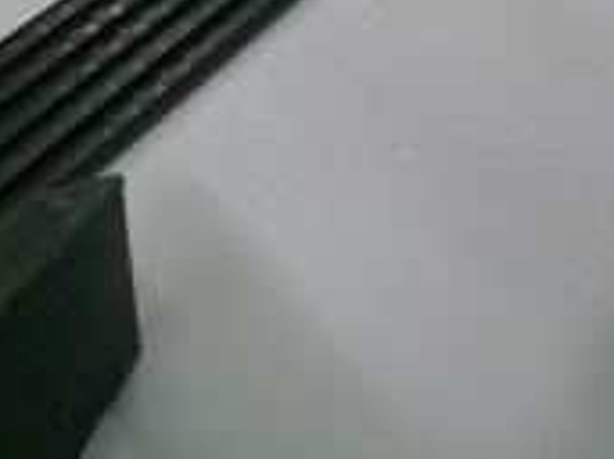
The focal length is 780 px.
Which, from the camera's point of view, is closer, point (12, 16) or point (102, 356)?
point (102, 356)

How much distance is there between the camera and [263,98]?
0.391ft

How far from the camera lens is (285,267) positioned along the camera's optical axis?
108 millimetres

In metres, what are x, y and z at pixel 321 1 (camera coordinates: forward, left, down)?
(0.126, -0.003, -0.038)

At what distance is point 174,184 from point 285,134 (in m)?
0.02

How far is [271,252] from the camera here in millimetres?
109

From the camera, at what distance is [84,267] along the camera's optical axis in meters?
0.08

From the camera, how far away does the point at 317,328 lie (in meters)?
0.10

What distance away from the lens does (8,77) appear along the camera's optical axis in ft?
0.39

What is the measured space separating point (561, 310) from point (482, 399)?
0.02m

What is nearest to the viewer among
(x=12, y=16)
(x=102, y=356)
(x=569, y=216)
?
(x=102, y=356)

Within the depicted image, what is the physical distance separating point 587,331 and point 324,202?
40 mm

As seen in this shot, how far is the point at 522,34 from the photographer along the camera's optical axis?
0.12m

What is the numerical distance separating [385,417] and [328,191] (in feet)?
0.11

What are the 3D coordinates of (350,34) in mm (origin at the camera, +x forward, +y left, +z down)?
(123, -7, -31)

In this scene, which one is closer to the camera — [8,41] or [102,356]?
[102,356]

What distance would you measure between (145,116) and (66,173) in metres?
0.01

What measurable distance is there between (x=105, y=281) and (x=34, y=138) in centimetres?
4.3

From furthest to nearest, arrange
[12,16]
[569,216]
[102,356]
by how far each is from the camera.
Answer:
[12,16], [569,216], [102,356]

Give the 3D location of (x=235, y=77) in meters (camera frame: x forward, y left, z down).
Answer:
(0.121, 0.011, -0.024)

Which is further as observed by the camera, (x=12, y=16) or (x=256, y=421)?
(x=12, y=16)

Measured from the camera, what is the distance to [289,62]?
0.12 meters

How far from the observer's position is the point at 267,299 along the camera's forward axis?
0.11m
